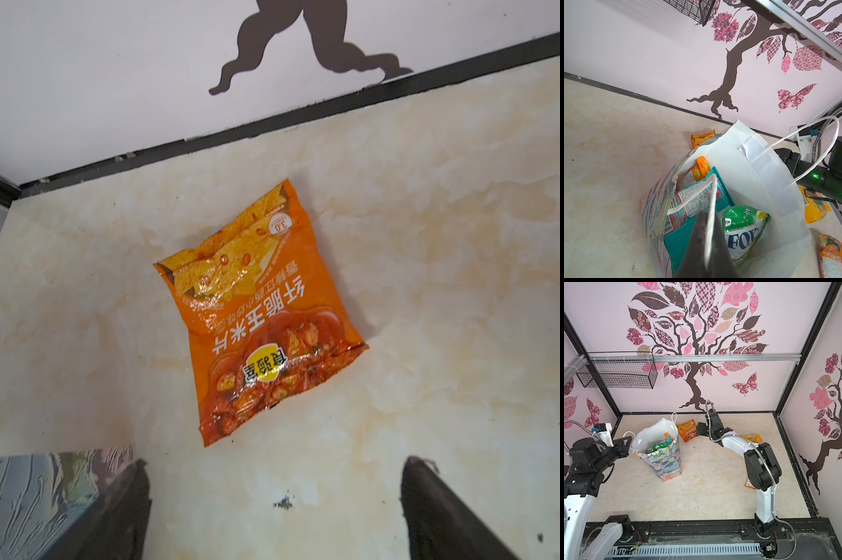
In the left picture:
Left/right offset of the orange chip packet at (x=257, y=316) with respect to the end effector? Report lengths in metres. Left 0.008 m.
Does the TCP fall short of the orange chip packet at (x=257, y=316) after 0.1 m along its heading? Yes.
